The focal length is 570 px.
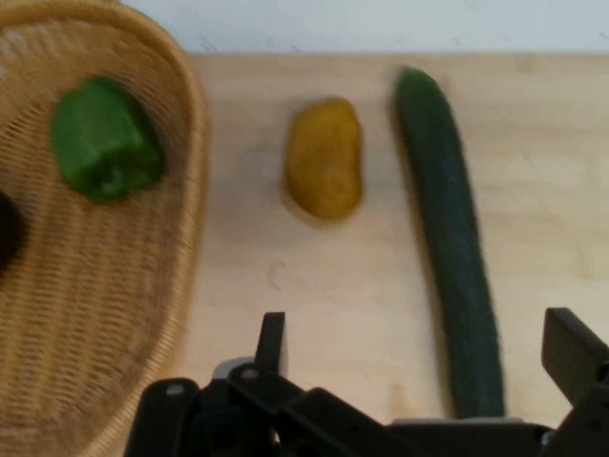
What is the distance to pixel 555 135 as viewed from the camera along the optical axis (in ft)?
1.392

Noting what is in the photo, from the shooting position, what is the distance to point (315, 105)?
1.493 feet

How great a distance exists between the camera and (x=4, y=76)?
46.9 cm

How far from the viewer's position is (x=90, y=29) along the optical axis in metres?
0.447

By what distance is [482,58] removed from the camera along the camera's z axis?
454 millimetres

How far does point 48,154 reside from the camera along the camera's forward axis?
0.464 meters

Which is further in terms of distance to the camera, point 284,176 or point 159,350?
point 284,176

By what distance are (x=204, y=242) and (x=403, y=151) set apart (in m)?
0.164

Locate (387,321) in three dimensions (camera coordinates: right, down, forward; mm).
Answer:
(56, 64, 392)

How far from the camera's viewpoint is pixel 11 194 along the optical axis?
455mm

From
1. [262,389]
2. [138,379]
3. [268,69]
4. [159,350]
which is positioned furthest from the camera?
[268,69]

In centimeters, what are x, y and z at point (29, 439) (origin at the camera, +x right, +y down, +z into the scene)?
(-18.3, 14.1, 38.5)

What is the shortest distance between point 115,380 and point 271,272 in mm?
128

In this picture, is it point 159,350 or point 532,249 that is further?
point 532,249

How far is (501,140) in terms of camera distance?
42.7 cm

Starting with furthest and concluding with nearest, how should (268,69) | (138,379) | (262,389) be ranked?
(268,69) > (138,379) > (262,389)

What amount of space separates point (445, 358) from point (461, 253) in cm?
7.0

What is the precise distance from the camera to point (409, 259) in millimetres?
404

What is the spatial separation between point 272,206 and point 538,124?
0.206 metres

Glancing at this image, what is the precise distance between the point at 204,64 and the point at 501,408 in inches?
13.61

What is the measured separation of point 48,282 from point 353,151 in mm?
242

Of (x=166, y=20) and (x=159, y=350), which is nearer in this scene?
(x=159, y=350)

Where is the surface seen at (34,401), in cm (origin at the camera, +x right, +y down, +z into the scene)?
(-18.4, 11.8, 39.6)
